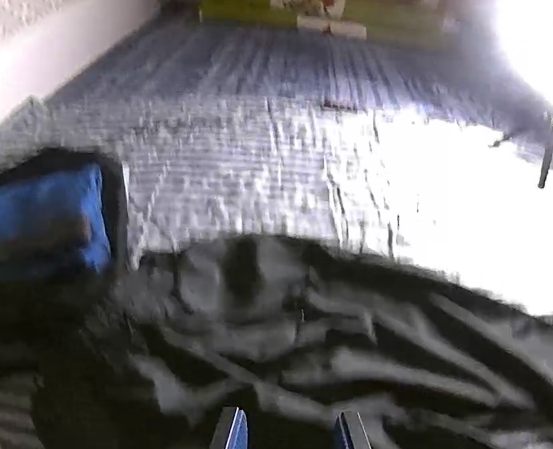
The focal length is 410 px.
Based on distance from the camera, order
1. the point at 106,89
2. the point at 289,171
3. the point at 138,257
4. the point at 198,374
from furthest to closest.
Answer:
1. the point at 106,89
2. the point at 289,171
3. the point at 138,257
4. the point at 198,374

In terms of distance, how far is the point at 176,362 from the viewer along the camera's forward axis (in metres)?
0.335

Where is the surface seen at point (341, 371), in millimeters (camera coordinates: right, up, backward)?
(63, -142, -376)

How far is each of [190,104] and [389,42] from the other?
874 millimetres

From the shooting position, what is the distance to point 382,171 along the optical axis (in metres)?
0.679

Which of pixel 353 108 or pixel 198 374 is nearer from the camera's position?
pixel 198 374

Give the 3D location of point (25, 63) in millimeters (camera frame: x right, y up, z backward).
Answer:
(-585, 415, -792)

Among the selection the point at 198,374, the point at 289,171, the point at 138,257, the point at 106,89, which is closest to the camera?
the point at 198,374

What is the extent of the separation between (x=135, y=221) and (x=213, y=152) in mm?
203

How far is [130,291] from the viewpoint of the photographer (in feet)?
1.209

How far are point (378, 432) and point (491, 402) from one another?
13.3 centimetres

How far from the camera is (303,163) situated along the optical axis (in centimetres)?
68.1

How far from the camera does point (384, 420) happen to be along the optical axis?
34.0 centimetres

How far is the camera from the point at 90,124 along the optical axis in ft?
2.538

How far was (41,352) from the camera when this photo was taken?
0.336m

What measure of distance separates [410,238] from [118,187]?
390mm

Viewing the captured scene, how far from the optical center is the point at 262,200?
23.77 inches

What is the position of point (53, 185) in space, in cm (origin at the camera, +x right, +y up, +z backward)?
(-25.4, 5.5, -42.3)

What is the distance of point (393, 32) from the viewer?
133.0cm

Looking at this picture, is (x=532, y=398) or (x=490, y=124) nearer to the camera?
(x=532, y=398)

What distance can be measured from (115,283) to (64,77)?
883 millimetres

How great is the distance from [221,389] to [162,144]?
49.7 cm
